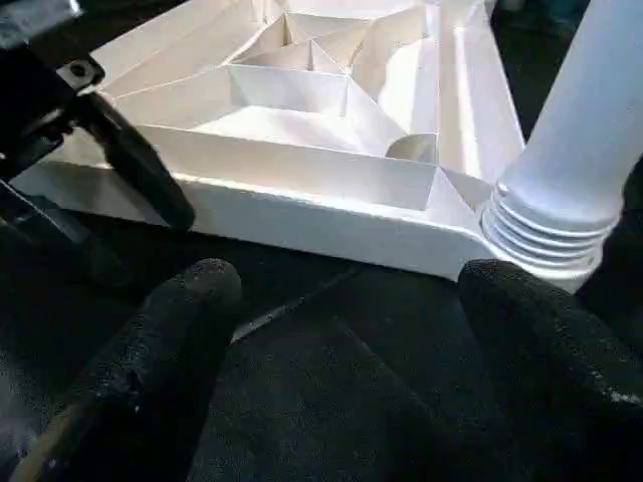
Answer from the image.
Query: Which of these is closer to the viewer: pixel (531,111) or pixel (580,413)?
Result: pixel (580,413)
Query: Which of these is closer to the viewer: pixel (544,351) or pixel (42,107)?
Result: pixel (544,351)
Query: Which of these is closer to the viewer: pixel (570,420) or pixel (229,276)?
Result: pixel (570,420)
